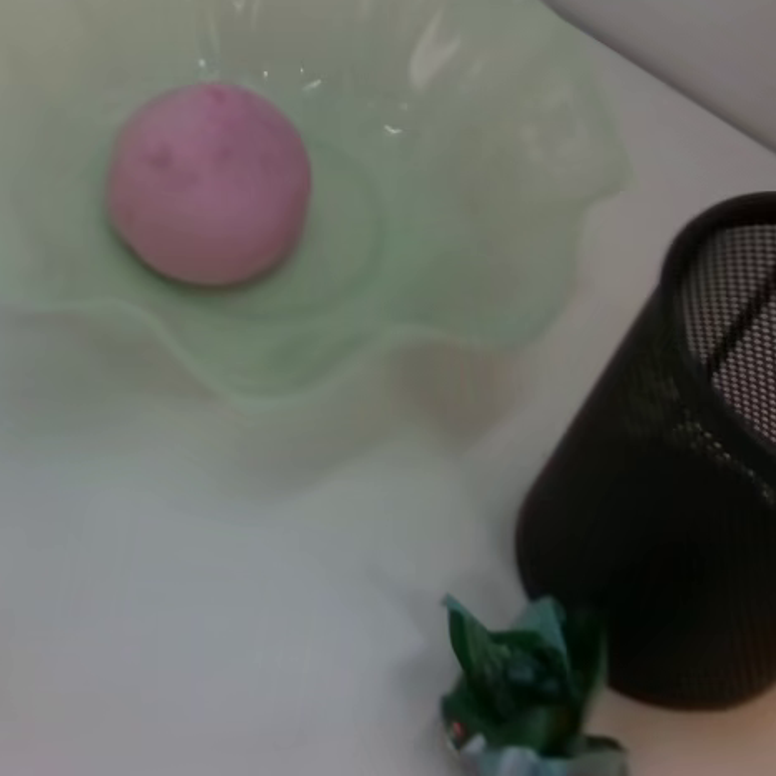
Which side of the image has the pink peach in it, left or right? Left.
Would taping a card over the right half of the image leave the pink peach mostly uncovered? Yes.
